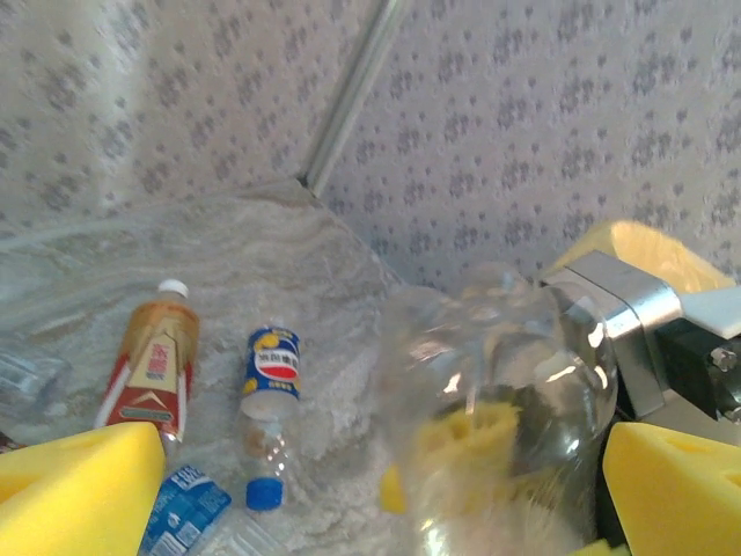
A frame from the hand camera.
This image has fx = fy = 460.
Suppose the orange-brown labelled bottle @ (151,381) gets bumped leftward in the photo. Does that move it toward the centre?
No.
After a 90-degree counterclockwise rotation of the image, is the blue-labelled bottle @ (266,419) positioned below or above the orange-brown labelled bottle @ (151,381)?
Above.
